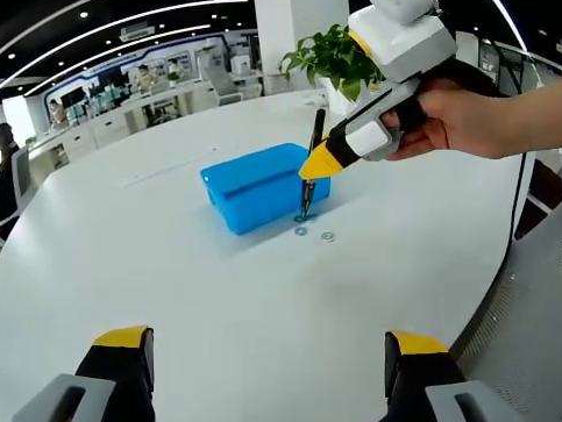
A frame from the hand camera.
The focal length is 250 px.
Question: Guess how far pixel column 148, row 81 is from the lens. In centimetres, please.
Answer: ~378.6 centimetres

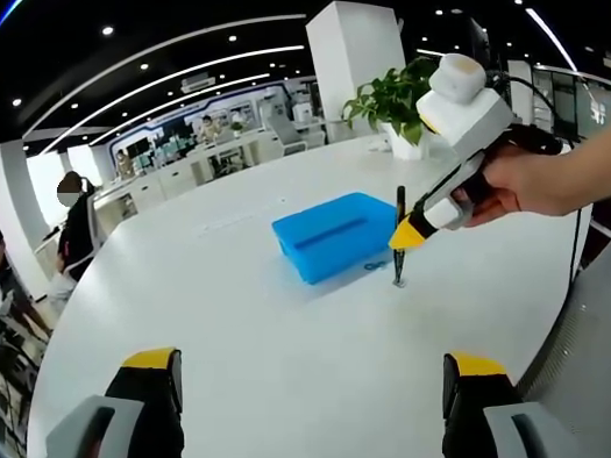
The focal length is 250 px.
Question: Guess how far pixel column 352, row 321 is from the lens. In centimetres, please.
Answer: ~25.2 centimetres

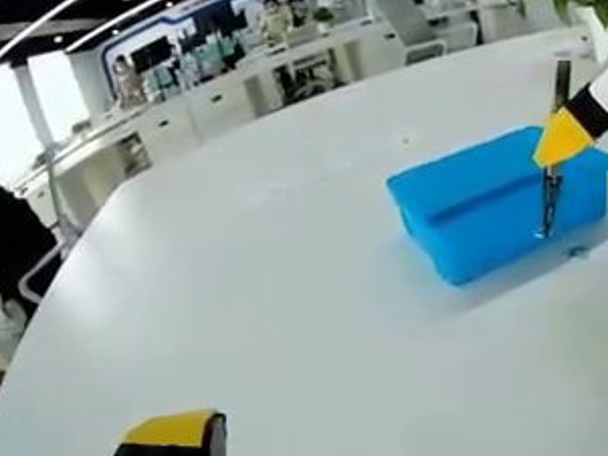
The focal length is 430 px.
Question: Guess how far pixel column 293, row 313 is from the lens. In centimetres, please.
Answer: ~36.1 centimetres

